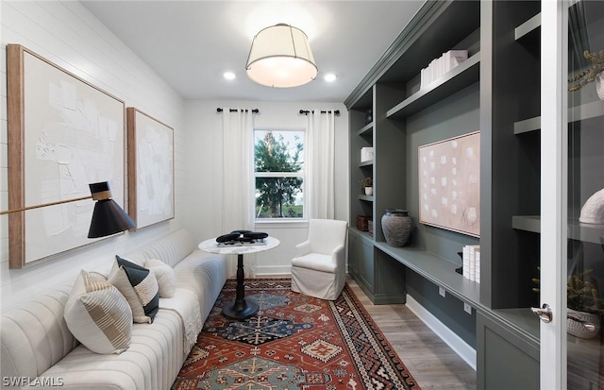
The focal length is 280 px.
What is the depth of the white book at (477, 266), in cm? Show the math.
Edge pixels: (477, 245), (477, 283)
Physical span ≈ 25.3 cm
Apparent span = 283 - 245 = 38 px
Distance from the camera = focal length * physical span / apparent span = 280 * 25.3 / 38 = 186.4 cm
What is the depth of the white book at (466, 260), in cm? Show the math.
Edge pixels: (466, 245), (467, 278)
Physical span ≈ 23.8 cm
Apparent span = sqrt((467 - 466)^2 + (278 - 245)^2) = 33 px
Distance from the camera = focal length * physical span / apparent span = 280 * 23.8 / 33 = 201.9 cm
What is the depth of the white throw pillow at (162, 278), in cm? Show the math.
Edge pixels: (151, 258), (171, 297)
Physical span ≈ 36.2 cm
Apparent span = sqrt((171 - 151)^2 + (297 - 258)^2) = 44 px
Distance from the camera = focal length * physical span / apparent span = 280 * 36.2 / 44 = 230.4 cm
